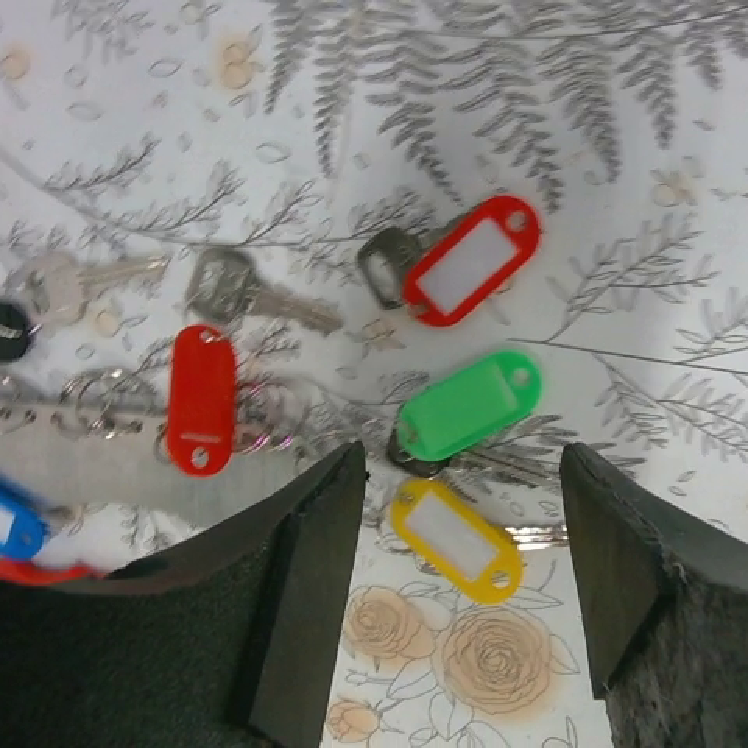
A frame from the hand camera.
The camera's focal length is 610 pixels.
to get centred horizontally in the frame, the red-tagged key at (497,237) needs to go left.
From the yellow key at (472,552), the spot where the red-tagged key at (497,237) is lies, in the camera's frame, 0.7 cm to the right, 9.9 cm up and 1.3 cm back.
